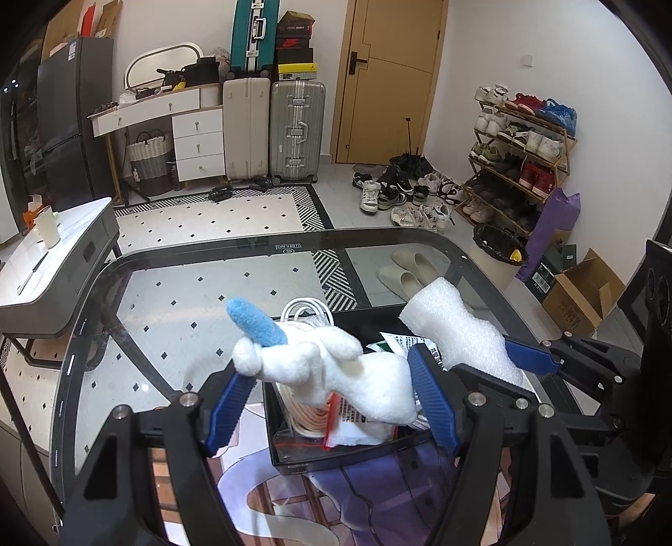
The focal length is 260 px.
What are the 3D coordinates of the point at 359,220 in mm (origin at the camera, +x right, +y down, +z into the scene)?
(136, -327, 1395)

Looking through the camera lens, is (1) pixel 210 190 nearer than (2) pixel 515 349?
No

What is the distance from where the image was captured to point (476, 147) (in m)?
1.348

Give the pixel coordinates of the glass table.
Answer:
[176, 294]

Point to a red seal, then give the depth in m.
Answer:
(330, 424), 0.140 m

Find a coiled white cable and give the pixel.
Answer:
(306,311)

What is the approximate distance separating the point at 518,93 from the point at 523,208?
74.4 cm

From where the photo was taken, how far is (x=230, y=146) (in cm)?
139.8

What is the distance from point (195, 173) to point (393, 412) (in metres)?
1.821

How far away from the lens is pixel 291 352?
0.093 meters

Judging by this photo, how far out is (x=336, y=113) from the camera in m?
1.825

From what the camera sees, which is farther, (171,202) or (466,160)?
(466,160)

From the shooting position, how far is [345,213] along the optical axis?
143.3 cm

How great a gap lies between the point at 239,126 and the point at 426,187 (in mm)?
1310

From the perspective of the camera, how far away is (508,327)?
1.134 ft

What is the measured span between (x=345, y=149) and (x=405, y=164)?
1.780 feet

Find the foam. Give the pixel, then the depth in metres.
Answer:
(457, 328), 0.136 metres

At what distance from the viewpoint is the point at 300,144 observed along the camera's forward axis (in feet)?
4.902

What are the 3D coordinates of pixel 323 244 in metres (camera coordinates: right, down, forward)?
(-0.020, -0.061, 0.449)

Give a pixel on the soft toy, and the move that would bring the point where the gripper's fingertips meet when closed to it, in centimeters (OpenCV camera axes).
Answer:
[336,373], offset (0.1, 0.5, -2.7)

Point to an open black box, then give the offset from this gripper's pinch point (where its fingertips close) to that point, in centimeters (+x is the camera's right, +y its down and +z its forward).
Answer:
[303, 458], offset (-1.9, 7.4, -0.1)

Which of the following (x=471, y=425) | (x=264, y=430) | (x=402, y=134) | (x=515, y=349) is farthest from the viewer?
(x=402, y=134)

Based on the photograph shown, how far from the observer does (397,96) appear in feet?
5.903
